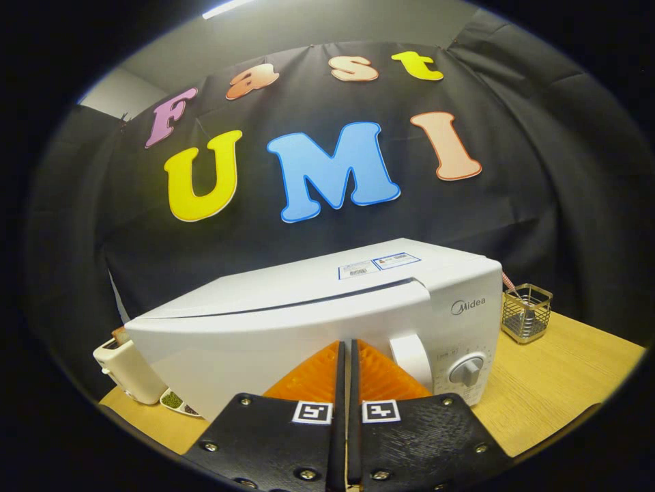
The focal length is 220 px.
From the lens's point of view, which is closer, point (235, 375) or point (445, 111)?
point (235, 375)

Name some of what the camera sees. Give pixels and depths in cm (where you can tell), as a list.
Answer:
- wooden table (555, 383)
- grey dial (467, 371): 14.1 cm
- cream toaster (128, 372)
- white microwave (318, 320): 14.2 cm
- wire mesh holder (526, 313)

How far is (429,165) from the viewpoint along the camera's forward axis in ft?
1.892

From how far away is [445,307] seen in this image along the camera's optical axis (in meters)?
0.140

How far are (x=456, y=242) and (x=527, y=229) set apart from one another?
0.258 m

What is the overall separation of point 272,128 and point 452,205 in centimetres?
61.8

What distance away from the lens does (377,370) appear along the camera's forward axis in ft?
0.334

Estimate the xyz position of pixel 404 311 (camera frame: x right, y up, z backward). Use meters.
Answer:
(0.052, -0.051, -0.139)

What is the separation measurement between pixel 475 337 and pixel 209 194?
74.4 cm

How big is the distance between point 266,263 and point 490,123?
924 mm

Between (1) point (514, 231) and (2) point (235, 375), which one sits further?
(1) point (514, 231)

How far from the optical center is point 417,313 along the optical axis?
0.140 m

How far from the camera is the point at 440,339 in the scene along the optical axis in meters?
0.143

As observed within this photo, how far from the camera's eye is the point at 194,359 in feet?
0.509

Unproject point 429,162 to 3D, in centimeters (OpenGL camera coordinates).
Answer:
(29.7, 29.2, -57.6)

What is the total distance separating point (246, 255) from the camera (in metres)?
0.623

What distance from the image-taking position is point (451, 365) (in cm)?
14.7

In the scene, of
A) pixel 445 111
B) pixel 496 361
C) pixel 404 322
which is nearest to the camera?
pixel 404 322
